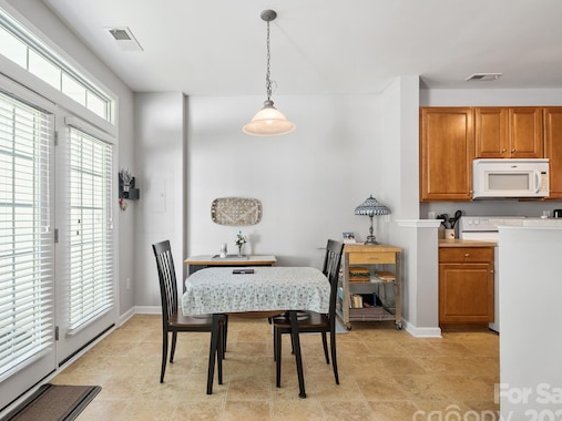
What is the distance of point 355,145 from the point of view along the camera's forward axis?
14.0ft

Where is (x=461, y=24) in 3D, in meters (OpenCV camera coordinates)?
(1.45, -1.51, 2.72)

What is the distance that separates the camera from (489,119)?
3845mm

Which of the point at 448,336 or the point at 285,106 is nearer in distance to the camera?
the point at 448,336

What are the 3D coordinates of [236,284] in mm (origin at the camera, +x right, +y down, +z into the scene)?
(-310, 502, 2135)

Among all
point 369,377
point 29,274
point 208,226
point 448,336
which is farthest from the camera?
point 208,226

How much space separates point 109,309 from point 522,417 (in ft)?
10.9

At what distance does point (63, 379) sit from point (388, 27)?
148 inches

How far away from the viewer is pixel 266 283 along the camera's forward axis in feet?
7.10

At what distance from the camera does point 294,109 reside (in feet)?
13.8

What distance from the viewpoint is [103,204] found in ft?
10.1

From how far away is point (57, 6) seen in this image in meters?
2.25

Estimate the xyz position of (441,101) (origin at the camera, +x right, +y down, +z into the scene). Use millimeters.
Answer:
(1952, -1342, 4087)

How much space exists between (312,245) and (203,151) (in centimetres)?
189

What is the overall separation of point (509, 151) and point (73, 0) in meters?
4.52

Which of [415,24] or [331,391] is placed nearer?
[331,391]

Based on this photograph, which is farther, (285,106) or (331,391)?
(285,106)

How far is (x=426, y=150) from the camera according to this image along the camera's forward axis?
3736mm

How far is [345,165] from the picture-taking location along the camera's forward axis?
13.9ft

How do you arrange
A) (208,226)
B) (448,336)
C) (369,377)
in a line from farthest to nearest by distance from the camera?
(208,226)
(448,336)
(369,377)

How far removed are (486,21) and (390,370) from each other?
289 centimetres

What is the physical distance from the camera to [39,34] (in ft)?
6.99

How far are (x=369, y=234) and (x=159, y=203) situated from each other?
2.73m
